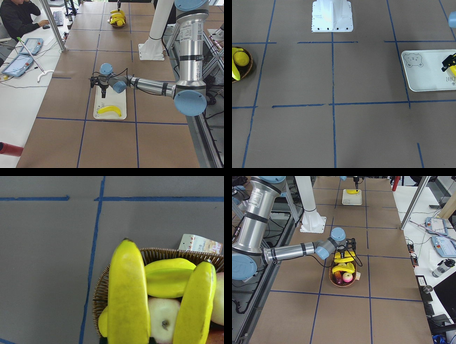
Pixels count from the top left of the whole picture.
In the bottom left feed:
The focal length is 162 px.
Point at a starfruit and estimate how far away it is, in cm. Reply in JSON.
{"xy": [168, 277], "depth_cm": 26.6}
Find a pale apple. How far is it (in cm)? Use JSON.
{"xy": [162, 319], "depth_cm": 25.4}
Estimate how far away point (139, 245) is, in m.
0.354
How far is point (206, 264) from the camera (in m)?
0.233
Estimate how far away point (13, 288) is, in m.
0.449
